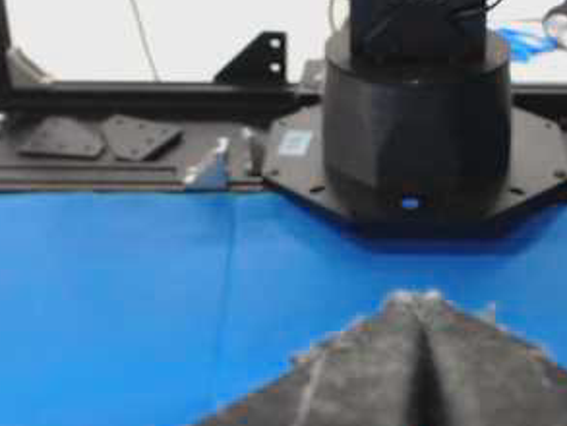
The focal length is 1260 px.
Q: How much is the distance from the surface at (300, 244) to the surface at (244, 239) (metres)?
A: 0.04 m
Q: Give me the range from the camera to the surface at (380, 66). Report lengths in metres.
A: 0.73 m
Q: For my depth test, please say which of the surface at (403, 47) and the surface at (49, 111) is the farther object.
A: The surface at (49, 111)
Q: Where along the depth axis is the surface at (300, 244), counting from the camera (metres)?
A: 0.74 m
Q: between the surface at (55, 121) and the surface at (244, 239) which is further from camera
A: The surface at (55, 121)
Q: Tell me the distance from the viewpoint to the surface at (246, 306). Report lengths in metres.
A: 0.69 m
Q: I'd like to know the distance between the surface at (403, 47) and the surface at (246, 306). Report lengths in metres.
A: 0.17 m
